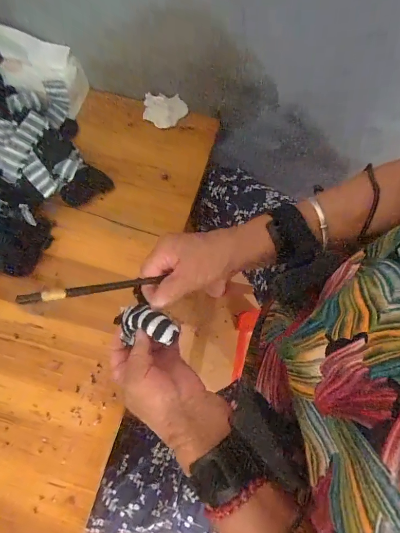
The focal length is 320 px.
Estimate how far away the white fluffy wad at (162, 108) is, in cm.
59.2
